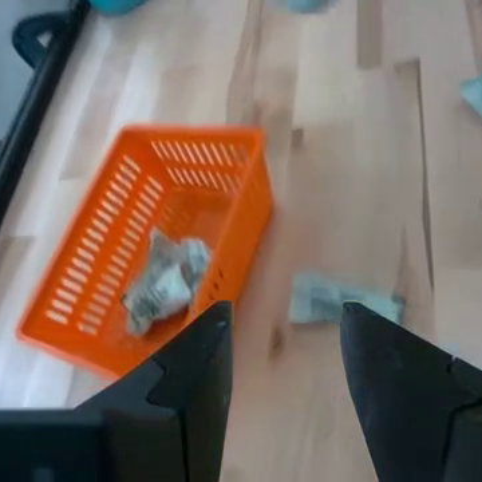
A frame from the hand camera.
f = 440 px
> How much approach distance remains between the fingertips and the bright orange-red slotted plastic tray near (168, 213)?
Approx. 208 millimetres.
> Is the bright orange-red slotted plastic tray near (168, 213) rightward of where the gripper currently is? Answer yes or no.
no
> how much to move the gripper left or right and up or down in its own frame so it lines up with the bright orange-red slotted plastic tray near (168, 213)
70 millimetres left / 31 millimetres down.
